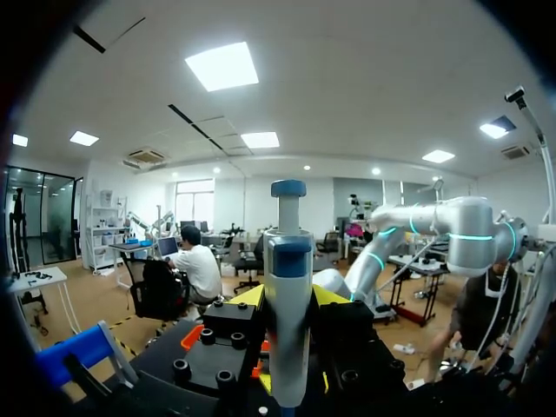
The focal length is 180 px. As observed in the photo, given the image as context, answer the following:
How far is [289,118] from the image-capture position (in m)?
2.35

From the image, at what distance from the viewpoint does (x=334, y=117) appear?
2.26 meters

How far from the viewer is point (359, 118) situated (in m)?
2.20

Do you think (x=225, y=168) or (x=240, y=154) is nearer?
(x=240, y=154)

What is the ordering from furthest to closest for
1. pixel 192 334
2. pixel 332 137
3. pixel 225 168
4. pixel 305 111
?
pixel 225 168 > pixel 332 137 > pixel 305 111 > pixel 192 334

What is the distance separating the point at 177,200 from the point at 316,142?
489.1cm

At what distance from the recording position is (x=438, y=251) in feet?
7.96

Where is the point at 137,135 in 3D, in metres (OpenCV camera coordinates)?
(-2.531, -1.385, 2.129)

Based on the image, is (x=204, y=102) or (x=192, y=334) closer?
(x=192, y=334)

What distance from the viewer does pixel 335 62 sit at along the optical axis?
3.916ft

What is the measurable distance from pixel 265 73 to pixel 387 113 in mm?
1642

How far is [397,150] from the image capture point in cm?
307.7

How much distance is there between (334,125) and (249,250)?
10.482 ft

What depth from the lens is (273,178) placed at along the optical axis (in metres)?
5.31

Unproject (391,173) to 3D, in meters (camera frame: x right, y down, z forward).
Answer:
(2.941, -1.243, 4.500)

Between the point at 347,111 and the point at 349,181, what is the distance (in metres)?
3.54

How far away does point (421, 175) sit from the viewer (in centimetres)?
429.3

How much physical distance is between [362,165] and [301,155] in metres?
1.55

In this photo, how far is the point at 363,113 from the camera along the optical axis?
2.04 metres

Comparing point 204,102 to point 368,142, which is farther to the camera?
point 368,142

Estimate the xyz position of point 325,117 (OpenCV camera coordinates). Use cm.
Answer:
(54.0, -139.9, 228.1)

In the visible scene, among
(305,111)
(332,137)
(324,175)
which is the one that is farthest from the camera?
(324,175)

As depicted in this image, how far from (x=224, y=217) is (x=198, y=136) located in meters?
2.95
